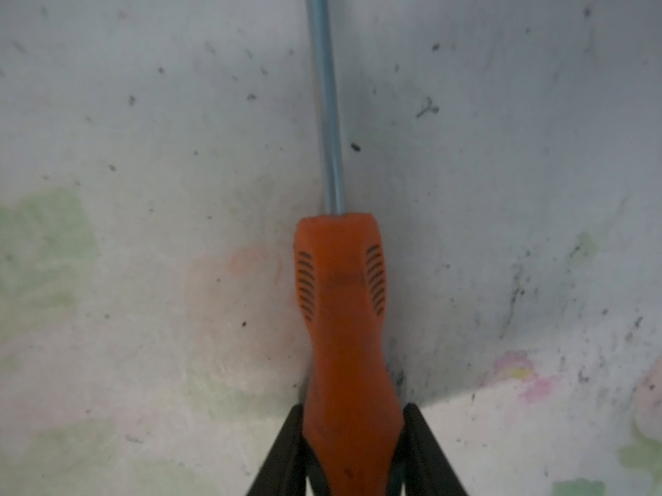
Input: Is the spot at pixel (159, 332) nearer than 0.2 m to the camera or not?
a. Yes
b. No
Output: a
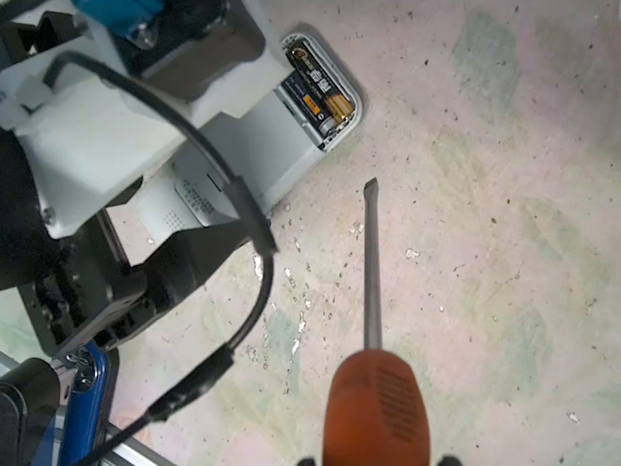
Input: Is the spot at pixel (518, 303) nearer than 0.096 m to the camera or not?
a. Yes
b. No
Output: b
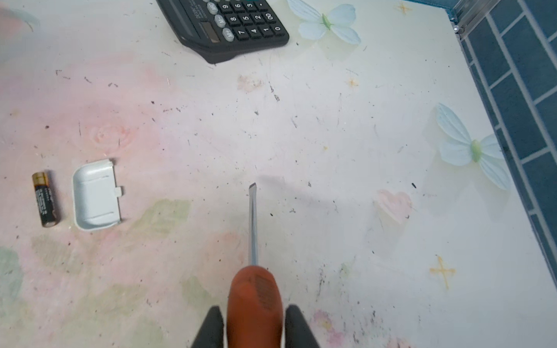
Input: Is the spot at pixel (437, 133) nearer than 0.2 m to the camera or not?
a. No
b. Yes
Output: a
